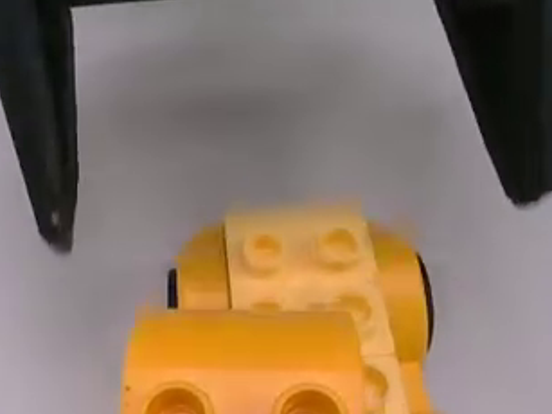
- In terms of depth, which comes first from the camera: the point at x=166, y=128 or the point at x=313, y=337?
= point at x=313, y=337
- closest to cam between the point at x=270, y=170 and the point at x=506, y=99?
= point at x=506, y=99
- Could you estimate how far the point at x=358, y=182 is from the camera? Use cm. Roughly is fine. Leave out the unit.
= 22
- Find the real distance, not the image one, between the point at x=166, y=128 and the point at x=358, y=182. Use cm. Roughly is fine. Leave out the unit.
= 6
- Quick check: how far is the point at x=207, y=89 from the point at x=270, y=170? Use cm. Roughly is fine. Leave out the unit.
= 4
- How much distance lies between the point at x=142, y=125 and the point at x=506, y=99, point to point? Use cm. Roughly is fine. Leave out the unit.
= 12
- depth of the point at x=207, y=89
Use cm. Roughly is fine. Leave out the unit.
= 24
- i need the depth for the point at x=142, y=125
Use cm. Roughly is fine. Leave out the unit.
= 23
